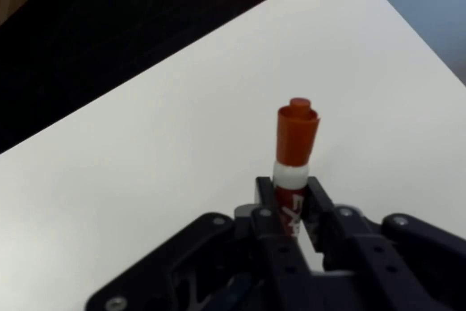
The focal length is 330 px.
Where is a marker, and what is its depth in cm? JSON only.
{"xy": [297, 125], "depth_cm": 14.0}
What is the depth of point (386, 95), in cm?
38.7
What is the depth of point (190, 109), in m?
0.321
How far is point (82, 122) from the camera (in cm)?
29.3
